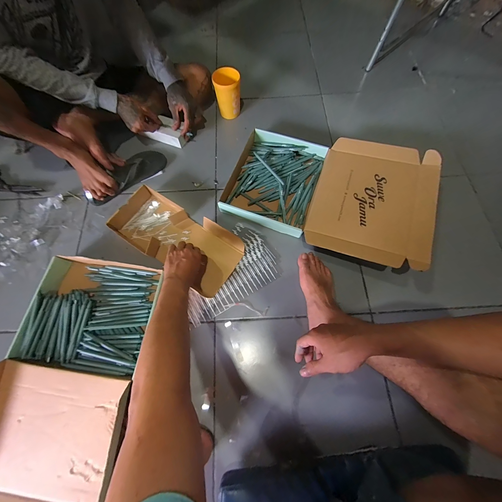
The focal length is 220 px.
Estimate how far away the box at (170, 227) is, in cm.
62.4
